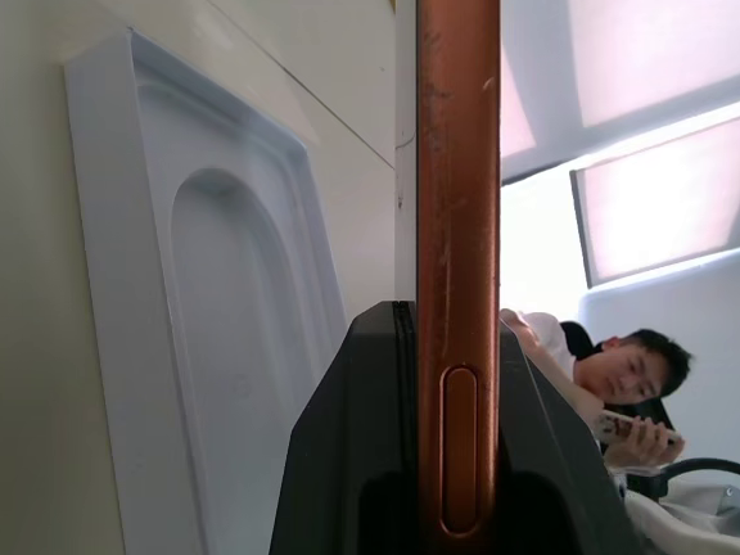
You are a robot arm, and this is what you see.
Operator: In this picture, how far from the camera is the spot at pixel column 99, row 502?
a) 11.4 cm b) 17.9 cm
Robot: a
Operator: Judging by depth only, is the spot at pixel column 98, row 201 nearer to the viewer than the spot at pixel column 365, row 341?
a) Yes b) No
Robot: b
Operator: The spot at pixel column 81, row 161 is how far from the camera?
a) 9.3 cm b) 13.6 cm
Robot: b
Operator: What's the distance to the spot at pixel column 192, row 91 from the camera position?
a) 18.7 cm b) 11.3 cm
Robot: a
